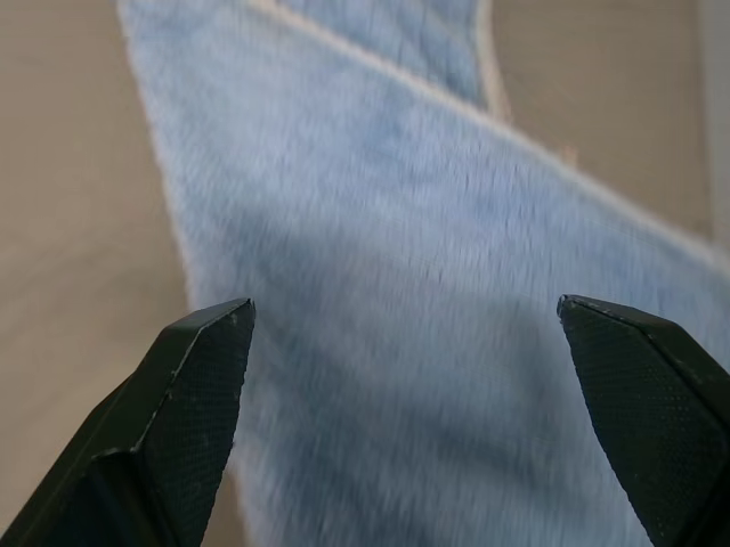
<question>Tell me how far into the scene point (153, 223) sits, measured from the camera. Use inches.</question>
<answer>5.8</answer>
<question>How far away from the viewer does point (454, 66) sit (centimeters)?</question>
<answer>20.4</answer>
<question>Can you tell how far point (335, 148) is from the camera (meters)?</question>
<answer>0.159</answer>
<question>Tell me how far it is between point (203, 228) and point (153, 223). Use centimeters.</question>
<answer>2.0</answer>
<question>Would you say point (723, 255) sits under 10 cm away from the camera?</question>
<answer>no</answer>
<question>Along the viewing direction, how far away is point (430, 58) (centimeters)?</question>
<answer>20.5</answer>
